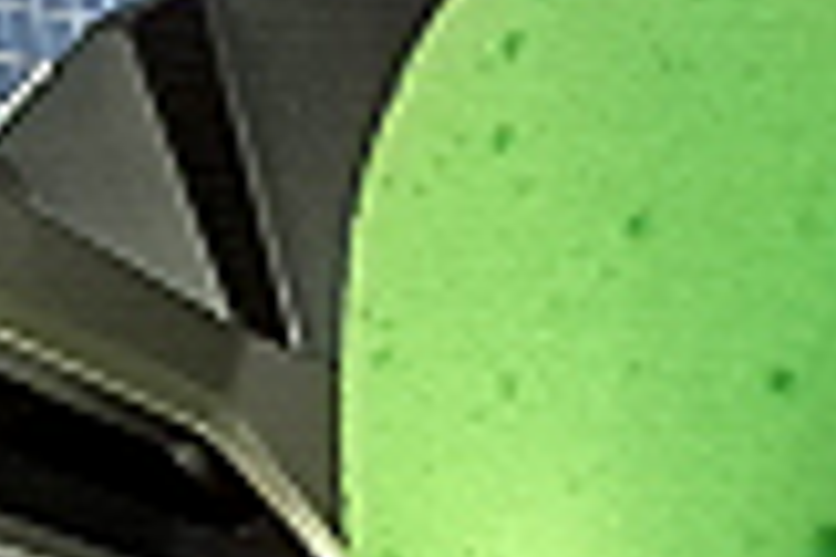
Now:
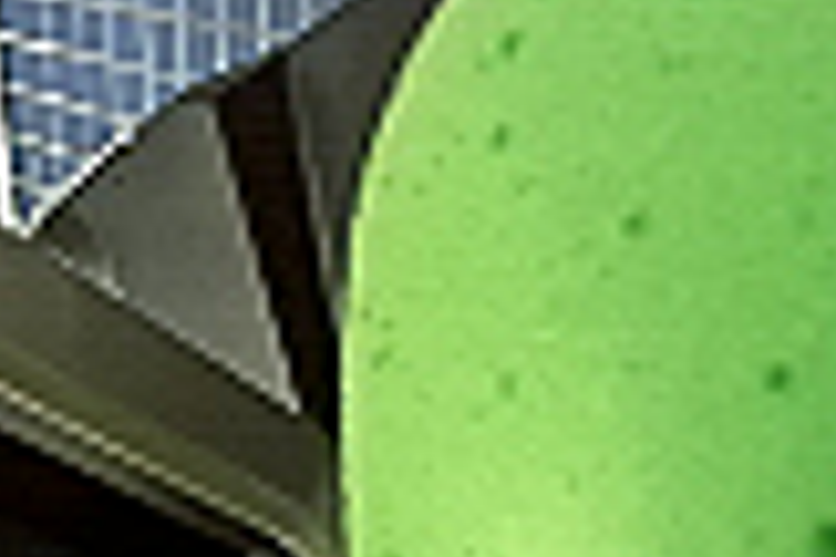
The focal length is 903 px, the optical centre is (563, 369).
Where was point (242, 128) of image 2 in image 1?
[159, 51]
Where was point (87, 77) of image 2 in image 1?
[7, 19]
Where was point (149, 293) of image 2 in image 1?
[82, 229]
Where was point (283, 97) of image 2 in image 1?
[200, 17]
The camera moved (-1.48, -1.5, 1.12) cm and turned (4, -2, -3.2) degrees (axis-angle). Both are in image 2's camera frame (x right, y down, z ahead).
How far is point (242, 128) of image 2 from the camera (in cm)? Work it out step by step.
In image 1: (159, 51)
Lens distortion: small
Corrected for the turn = (159, 51) rotated by (-4, 2, 3.2) degrees = (221, 104)
Shift in y = 104 − 128 = -24 px
Pixels from centre = 104 − 369 = -265 px
Depth = (focal length × move down − pixels from centre × move ahead) ÷ shift = (903 × (-1.5) − (-265) × 1.12) ÷ (-24) = (-1354.5 − (-296.8)) ÷ (-24) = -1057.7 ÷ (-24) = 44.1 cm
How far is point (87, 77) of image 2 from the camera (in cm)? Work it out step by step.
In image 1: (7, 19)
Lens distortion: small
Corrected for the turn = (7, 19) rotated by (-4, 2, 3.2) degrees = (80, 68)
Shift in y = 68 − 77 = -9 px, too small to triangulate
Estimated depth ≈ 90.5 cm
